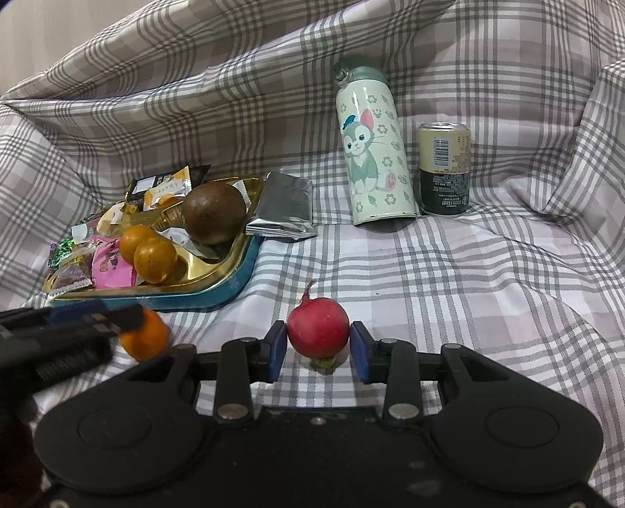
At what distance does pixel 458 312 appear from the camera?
189mm

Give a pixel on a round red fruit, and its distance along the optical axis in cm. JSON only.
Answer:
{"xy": [318, 326], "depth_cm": 13.4}

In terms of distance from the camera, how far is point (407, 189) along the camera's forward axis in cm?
26.4

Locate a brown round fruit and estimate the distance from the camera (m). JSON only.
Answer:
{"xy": [215, 213], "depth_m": 0.243}

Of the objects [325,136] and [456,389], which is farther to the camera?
[325,136]

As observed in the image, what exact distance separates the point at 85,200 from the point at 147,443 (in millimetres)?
486

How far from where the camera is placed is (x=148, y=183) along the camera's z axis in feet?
1.190

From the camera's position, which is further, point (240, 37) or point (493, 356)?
point (240, 37)

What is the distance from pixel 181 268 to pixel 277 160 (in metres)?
0.212

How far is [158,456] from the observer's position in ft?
0.124

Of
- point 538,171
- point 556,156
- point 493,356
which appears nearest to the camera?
point 493,356

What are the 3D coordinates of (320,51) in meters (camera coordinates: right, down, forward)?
(0.000, -0.214, 0.249)

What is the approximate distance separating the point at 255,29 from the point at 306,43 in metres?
0.087

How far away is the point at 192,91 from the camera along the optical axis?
0.872 ft

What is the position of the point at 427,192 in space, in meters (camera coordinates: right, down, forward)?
(0.111, -0.067, 0.282)

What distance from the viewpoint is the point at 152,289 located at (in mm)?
213

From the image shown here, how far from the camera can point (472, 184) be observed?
0.300 metres

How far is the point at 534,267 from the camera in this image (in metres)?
0.194

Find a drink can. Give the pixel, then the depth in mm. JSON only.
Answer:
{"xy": [443, 168], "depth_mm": 261}

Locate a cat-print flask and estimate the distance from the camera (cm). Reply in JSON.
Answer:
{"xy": [375, 156], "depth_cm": 25.8}

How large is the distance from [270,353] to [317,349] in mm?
40

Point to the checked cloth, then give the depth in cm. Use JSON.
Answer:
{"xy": [468, 293], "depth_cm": 20.0}

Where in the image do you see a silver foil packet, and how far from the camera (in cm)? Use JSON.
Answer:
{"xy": [285, 207], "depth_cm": 29.1}
